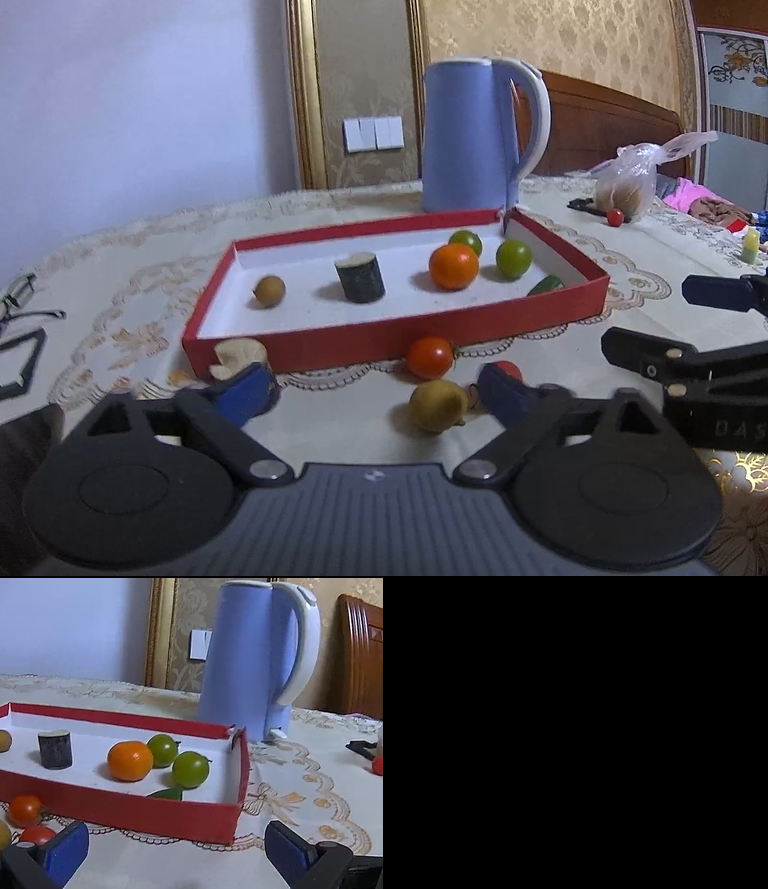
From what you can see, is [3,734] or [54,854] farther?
[3,734]

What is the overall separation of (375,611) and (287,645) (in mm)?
834

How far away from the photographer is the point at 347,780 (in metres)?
0.37

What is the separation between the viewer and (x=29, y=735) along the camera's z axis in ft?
1.29

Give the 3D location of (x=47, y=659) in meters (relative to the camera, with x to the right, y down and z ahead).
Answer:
(-0.474, -0.250, 1.027)

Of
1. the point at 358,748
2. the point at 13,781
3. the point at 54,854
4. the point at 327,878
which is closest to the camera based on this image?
the point at 327,878

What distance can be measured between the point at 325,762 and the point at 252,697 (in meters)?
0.14

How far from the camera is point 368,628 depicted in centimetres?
99.7

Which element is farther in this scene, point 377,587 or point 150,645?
point 377,587

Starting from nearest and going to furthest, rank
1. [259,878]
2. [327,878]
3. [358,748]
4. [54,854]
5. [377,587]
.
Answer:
[327,878] < [54,854] < [259,878] < [358,748] < [377,587]

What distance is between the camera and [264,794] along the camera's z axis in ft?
1.04

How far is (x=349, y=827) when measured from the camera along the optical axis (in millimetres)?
272

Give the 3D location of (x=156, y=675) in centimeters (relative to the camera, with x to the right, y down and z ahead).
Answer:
(-10.3, -17.4, 98.6)

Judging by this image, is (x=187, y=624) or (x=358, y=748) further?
(x=187, y=624)

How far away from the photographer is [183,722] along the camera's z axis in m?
0.41

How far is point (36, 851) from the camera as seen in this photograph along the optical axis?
89 millimetres

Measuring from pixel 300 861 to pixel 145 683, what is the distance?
933 millimetres

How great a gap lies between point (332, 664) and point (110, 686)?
2.560ft

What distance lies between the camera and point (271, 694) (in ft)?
1.50

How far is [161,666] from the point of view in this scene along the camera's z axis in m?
0.98

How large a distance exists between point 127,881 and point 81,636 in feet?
3.22

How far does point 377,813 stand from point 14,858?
32.8 cm

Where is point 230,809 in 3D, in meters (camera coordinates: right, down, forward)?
(0.027, 0.052, 0.225)
